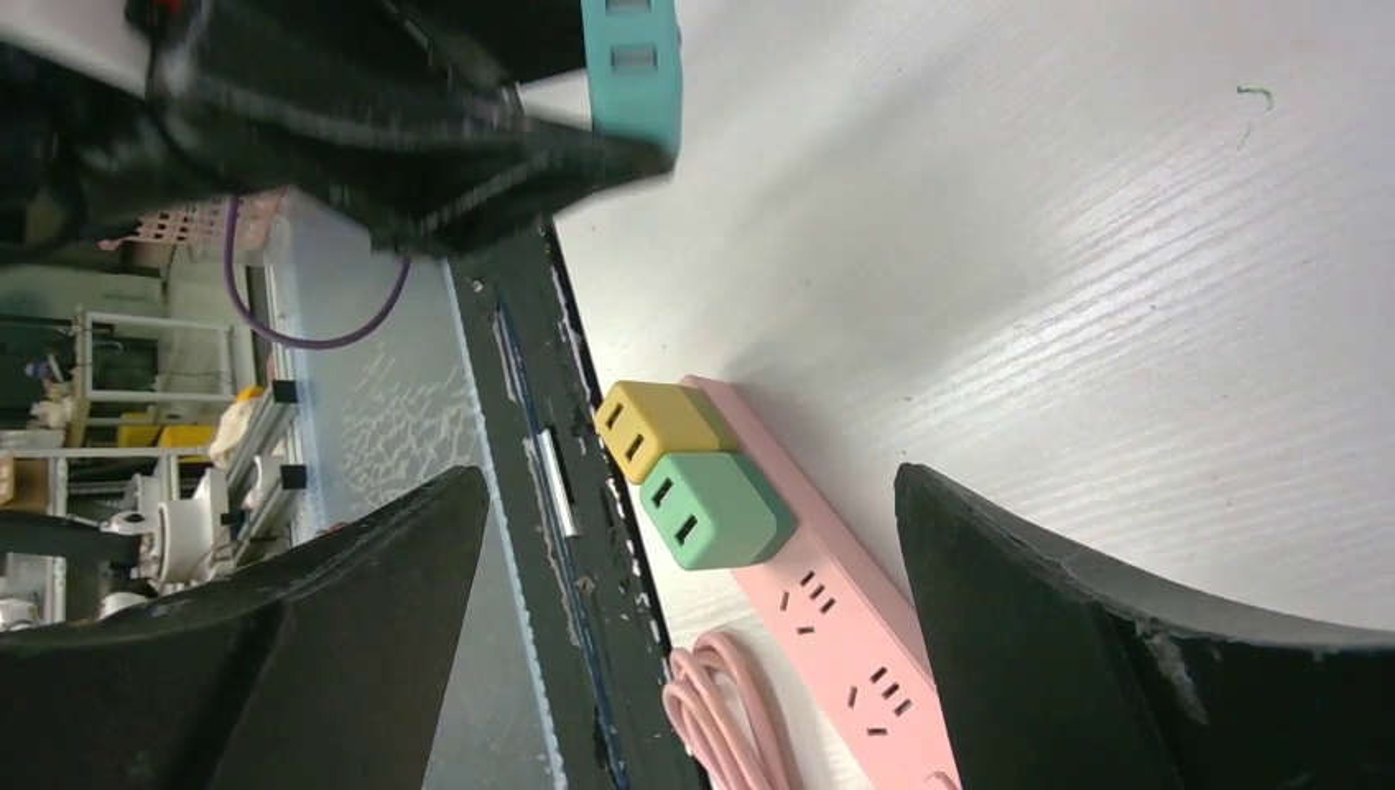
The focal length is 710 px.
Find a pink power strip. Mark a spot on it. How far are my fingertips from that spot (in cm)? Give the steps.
Where the fingertips would meet: at (686, 477), depth ≈ 15.0 cm
Pink power strip: at (829, 604), depth ≈ 26.4 cm
Forward = object depth - fingertip depth = 26.4 - 15.0 = 11.4 cm
Right of the fingertips ≈ 5.2 cm
Down from the fingertips ≈ 6.0 cm
Straight-line distance = √(forward² + right² + down²) = √(11.4² + 5.2² + 6.0²) = 13.9 cm
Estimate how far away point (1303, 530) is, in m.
0.19
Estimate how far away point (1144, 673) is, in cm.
6.6
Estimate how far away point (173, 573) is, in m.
0.91
